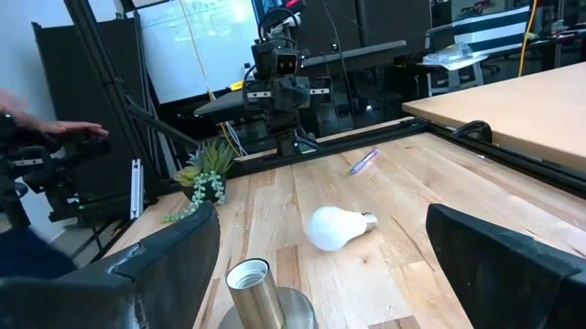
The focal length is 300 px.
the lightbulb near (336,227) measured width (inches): 1.9
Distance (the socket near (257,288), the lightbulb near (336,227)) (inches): 6.6
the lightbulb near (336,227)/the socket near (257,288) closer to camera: socket
